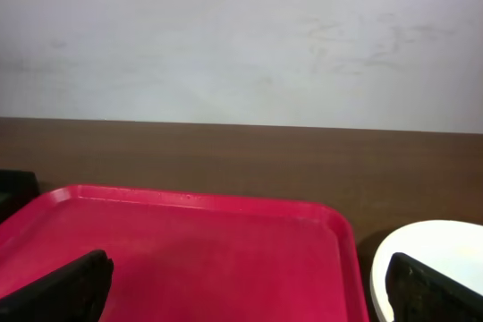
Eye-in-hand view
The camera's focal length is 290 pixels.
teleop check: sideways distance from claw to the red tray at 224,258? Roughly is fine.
1 in to the left
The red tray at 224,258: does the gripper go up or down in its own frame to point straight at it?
down
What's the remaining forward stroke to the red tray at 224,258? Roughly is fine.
7 in
